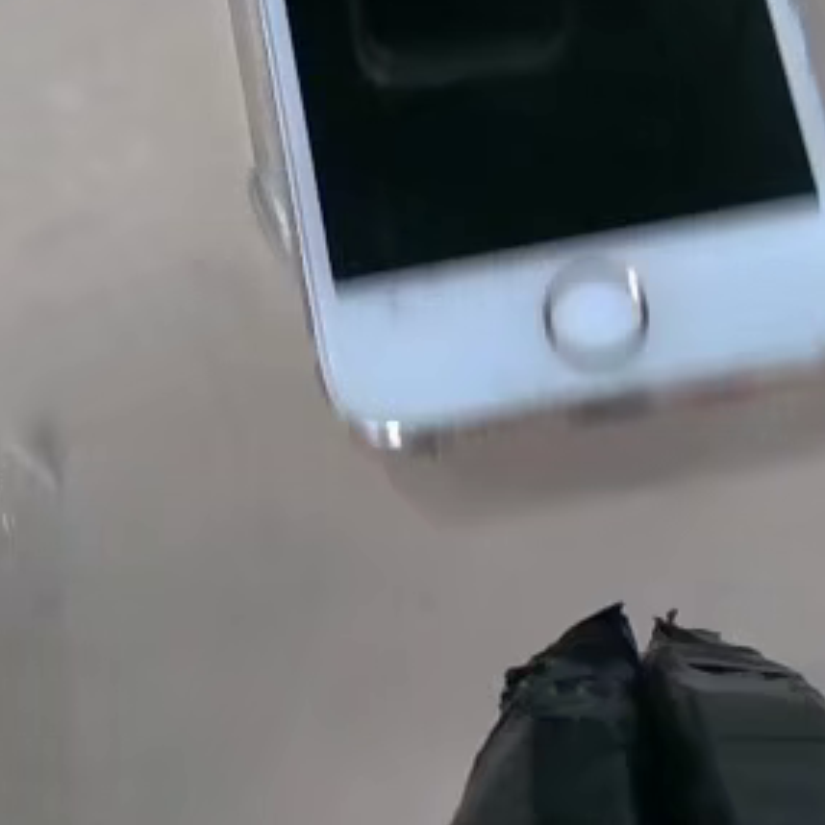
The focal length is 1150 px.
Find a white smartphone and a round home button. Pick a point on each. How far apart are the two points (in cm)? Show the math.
White smartphone: at (549, 177), depth ≈ 11.3 cm
Round home button: at (595, 301), depth ≈ 11.2 cm
Difference across the image ≈ 1.3 cm
Depth difference = 11.3 - 11.2 = 0.1 cm
Total distance = √(difference across the image² + depth difference²) = √(1.3² + 0.1²) = 1.3 cm
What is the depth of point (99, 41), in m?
0.131
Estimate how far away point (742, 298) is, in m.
0.113
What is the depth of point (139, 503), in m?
0.126
